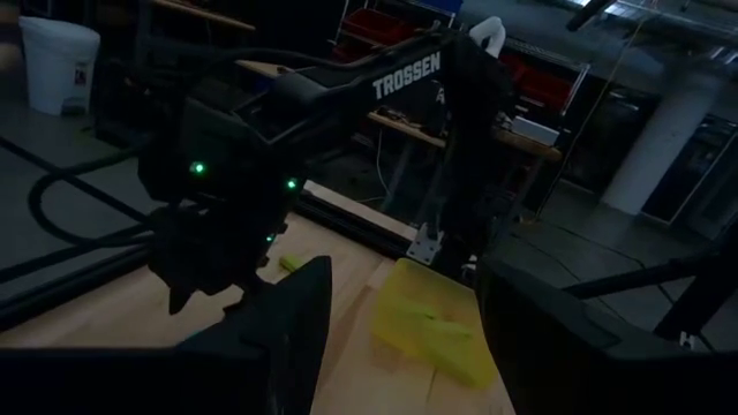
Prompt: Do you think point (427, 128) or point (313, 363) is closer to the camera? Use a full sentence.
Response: In the comparison between point (427, 128) and point (313, 363), the closer to the camera is point (313, 363).

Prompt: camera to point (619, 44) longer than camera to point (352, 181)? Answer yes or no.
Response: yes

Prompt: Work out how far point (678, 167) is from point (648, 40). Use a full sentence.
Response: The estimated distance from point (648, 40) to point (678, 167) is 166 cm.

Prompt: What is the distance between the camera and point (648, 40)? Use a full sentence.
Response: From the viewpoint of this photo, point (648, 40) is 426 cm away.

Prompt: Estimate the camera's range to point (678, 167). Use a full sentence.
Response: In camera coordinates, point (678, 167) has a depth of 473 cm.

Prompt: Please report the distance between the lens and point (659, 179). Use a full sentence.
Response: Looking through the camera, point (659, 179) is about 472 cm away.

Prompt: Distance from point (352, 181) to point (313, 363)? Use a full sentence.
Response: The straight-line distance between point (313, 363) and point (352, 181) is 327 cm.

